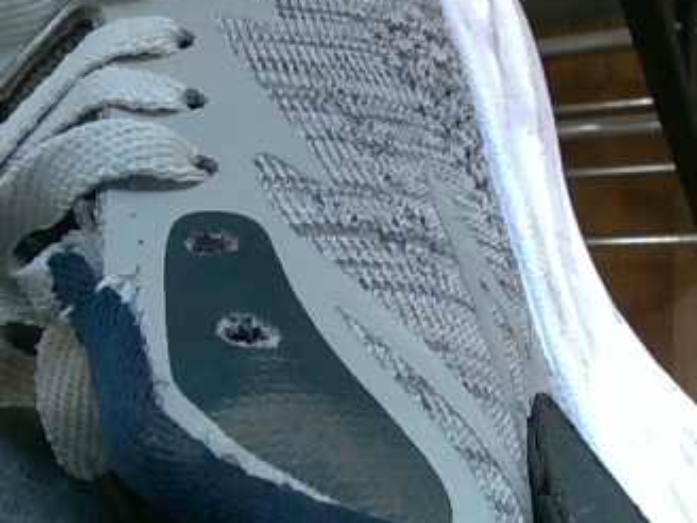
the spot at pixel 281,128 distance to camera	10.1 cm
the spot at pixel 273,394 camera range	7.1 cm
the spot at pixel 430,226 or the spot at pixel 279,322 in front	the spot at pixel 279,322
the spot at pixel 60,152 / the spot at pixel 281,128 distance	2.5 cm
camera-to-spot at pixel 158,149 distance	9.1 cm
